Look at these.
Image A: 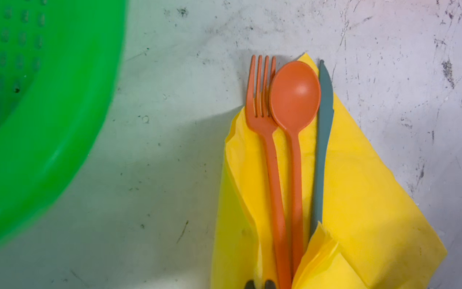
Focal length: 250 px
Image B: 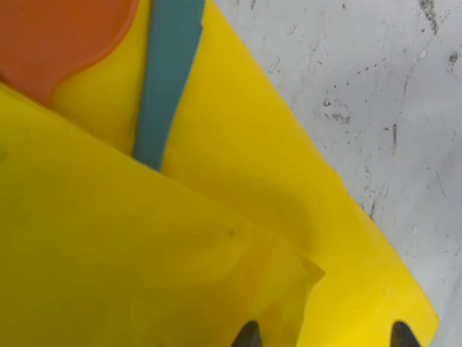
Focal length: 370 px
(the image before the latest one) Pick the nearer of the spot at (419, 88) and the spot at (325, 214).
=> spot at (325, 214)
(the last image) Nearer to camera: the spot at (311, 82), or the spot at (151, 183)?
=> spot at (151, 183)
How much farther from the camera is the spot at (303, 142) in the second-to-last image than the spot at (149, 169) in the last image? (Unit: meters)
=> 0.079
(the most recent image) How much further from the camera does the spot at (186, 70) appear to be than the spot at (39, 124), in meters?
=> 0.022
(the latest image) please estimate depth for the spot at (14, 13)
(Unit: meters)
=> 0.091
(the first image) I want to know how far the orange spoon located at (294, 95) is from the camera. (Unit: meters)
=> 0.170
